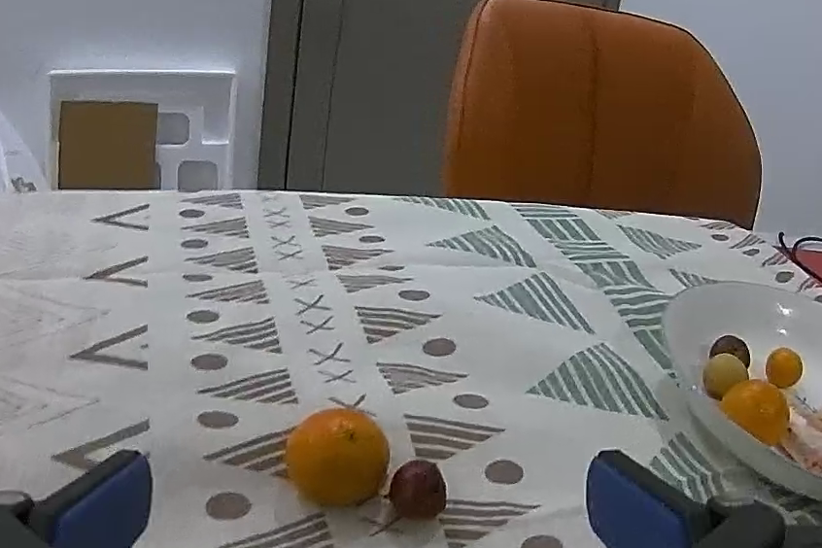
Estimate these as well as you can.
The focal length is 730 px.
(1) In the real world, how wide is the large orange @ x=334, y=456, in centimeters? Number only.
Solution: 4.2
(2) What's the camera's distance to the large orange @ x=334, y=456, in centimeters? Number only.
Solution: 27.6
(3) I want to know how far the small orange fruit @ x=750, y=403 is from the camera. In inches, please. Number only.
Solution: 12.7
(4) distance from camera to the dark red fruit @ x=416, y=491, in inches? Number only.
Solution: 11.0
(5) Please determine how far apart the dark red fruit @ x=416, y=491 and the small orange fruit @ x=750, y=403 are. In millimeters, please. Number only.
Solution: 178
